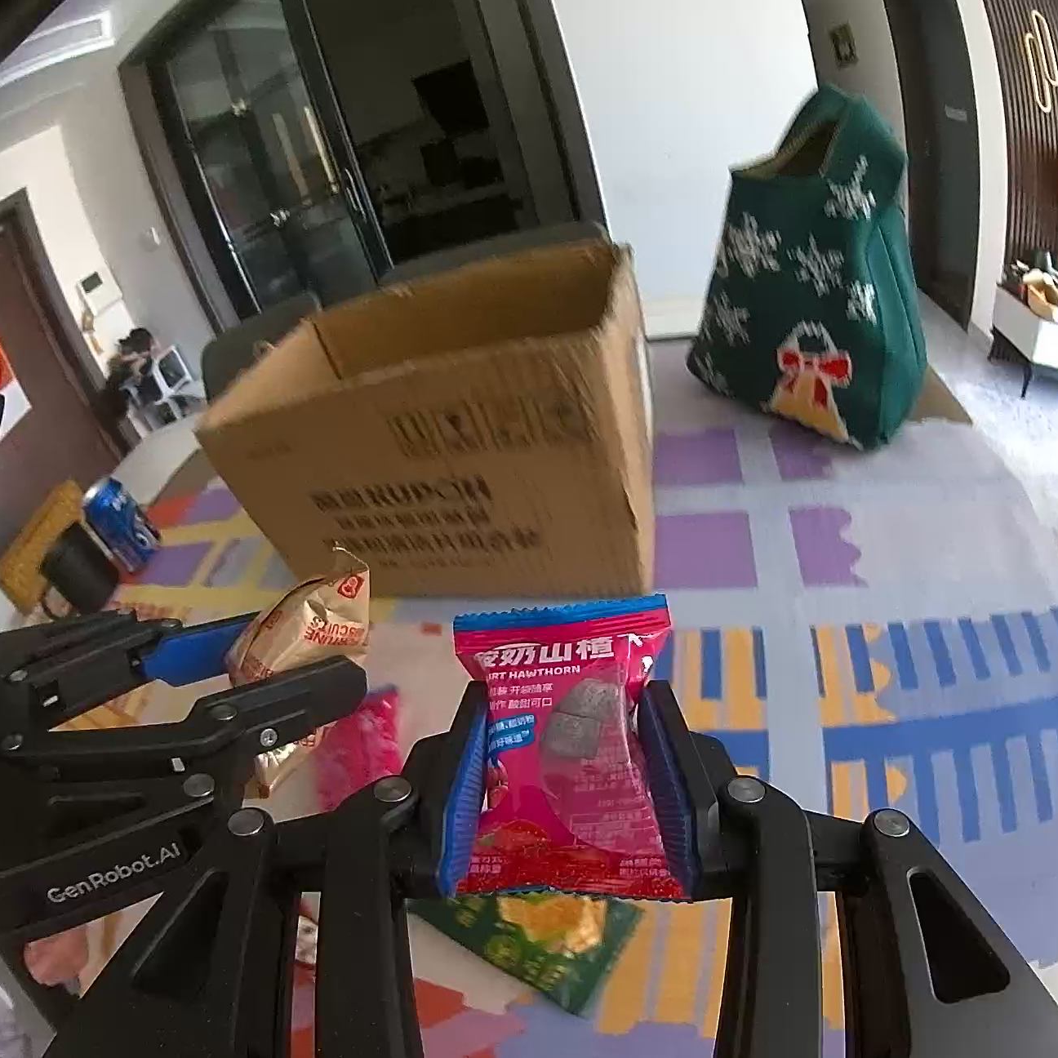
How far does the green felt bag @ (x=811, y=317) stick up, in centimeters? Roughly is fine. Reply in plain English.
Its top is 19 cm up.
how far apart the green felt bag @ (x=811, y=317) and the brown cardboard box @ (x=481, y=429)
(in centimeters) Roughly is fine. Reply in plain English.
The distance is about 22 cm.
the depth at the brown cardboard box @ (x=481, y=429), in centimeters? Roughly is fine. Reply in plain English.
19 cm.
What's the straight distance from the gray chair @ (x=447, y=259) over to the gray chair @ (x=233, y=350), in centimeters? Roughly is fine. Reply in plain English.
Somewhere around 55 cm.
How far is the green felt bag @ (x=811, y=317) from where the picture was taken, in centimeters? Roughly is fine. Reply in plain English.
It's about 26 cm away.
